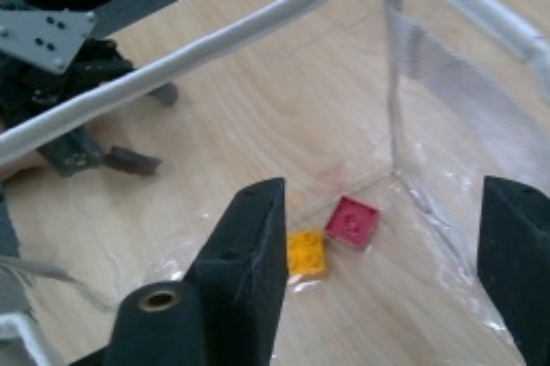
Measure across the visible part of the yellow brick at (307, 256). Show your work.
True size ~ 3.3 cm
Endpoints: (307, 232), (307, 279)
Size in the image = 279 - 232 = 47 px
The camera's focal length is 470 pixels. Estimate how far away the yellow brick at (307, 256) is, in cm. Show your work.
Distance from the camera = focal length * true size / size in the image = 470 * 3.3 / 47 = 33.0 cm
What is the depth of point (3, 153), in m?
0.164
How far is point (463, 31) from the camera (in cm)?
44.2
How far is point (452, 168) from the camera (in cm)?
36.9
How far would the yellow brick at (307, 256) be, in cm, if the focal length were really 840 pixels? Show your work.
Distance from the camera = focal length * true size / size in the image = 840 * 3.3 / 47 = 59.0 cm
